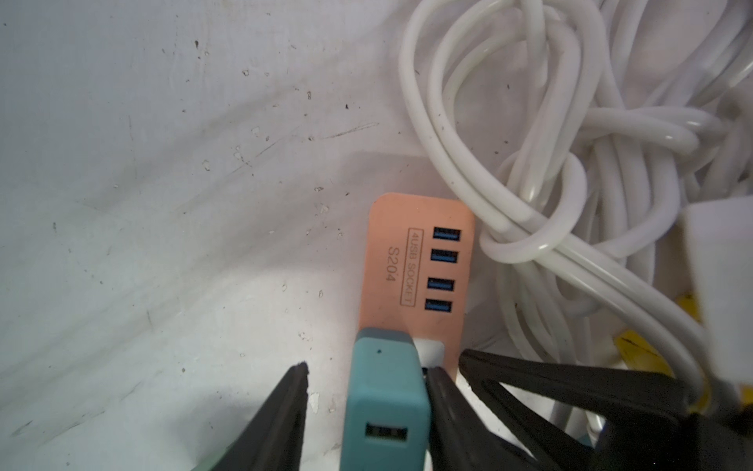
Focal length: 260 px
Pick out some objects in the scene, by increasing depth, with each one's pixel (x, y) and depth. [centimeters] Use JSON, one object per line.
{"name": "green object", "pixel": [387, 424], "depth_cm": 7.7}
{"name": "orange USB socket panel", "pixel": [419, 249], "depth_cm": 12.0}

